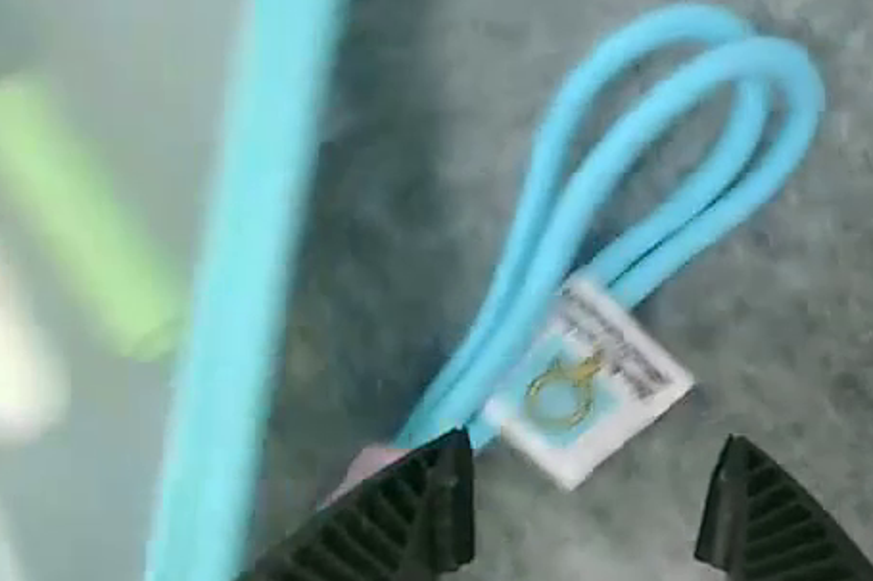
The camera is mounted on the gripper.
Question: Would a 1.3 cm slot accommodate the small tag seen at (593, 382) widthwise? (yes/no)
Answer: No.

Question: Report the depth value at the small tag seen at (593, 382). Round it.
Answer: 16 cm from the camera.

